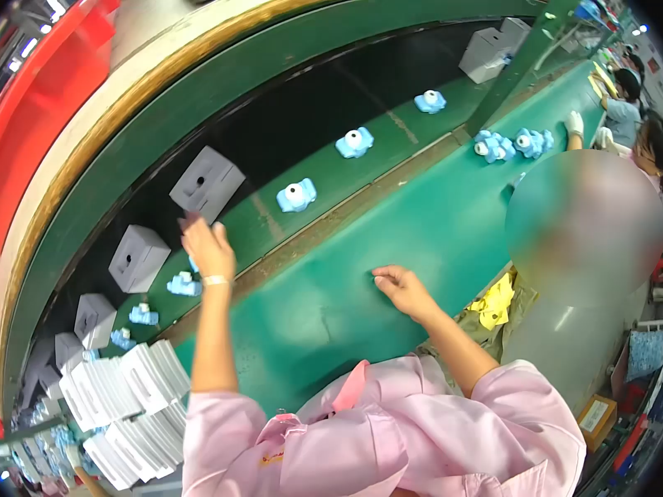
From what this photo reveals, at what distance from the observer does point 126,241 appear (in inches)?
18.50

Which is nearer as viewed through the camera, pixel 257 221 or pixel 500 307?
pixel 257 221

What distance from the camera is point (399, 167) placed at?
57.2 centimetres

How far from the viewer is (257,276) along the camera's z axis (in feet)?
1.761

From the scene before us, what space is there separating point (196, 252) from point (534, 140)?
888mm

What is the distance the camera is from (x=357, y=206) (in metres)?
0.554

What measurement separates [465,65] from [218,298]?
953mm

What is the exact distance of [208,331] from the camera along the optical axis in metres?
0.352

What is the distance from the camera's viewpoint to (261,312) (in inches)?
20.59

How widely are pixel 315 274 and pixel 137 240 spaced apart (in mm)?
435

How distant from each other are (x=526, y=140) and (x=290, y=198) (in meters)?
0.673

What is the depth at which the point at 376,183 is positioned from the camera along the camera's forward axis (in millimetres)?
566

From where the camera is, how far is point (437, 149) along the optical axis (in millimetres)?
568

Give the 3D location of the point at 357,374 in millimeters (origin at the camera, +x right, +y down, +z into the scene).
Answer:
(47, 220, 405)

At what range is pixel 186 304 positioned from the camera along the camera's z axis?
1.805 ft

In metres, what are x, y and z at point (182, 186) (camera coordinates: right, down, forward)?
(-0.330, -0.139, 0.486)

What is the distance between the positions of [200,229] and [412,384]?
44.9cm

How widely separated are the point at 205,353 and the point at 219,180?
35.5cm

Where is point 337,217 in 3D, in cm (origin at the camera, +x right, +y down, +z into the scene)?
(1.2, -6.8, 55.4)
